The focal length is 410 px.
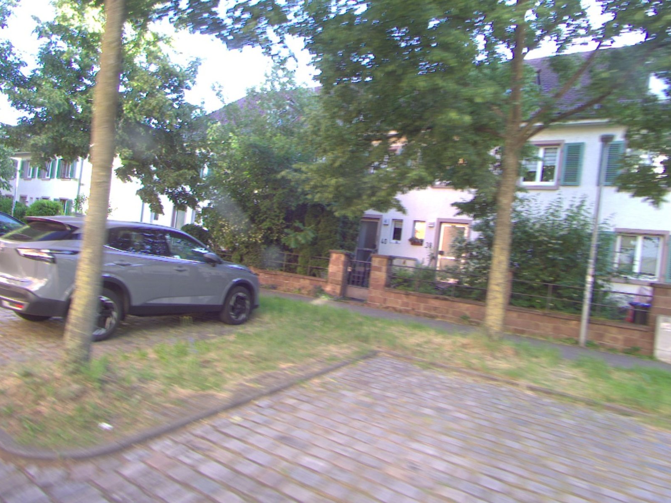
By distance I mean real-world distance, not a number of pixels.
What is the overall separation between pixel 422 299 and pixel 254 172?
7.11 metres

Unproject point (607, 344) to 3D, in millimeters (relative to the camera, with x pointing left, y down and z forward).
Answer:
(-6158, 2042, 9568)

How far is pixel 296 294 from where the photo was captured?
13.7 m

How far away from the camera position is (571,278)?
1043 cm

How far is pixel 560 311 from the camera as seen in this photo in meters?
10.8

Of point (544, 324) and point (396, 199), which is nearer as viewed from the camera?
point (396, 199)

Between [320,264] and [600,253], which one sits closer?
[600,253]

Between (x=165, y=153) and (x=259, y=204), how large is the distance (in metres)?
3.90

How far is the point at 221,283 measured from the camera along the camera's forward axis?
7.16 m

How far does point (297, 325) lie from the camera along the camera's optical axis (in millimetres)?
7715

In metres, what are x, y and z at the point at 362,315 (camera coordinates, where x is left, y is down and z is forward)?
(-0.64, 1.45, 9.80)

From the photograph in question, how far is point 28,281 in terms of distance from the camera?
192 inches

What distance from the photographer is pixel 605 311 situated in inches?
435

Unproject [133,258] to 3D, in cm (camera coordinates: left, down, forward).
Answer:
(286, 10, 574)

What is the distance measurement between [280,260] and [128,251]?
9.50 metres

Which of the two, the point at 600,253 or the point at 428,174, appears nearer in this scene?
the point at 428,174

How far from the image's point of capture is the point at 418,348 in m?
6.98

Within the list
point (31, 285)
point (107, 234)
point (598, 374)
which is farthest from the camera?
point (598, 374)

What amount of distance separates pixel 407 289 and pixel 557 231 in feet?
13.8

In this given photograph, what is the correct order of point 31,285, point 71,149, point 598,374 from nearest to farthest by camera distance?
point 31,285 < point 598,374 < point 71,149

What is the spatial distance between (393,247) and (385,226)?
88cm

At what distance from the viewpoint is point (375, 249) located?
17056mm

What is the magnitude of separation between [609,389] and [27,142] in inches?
586
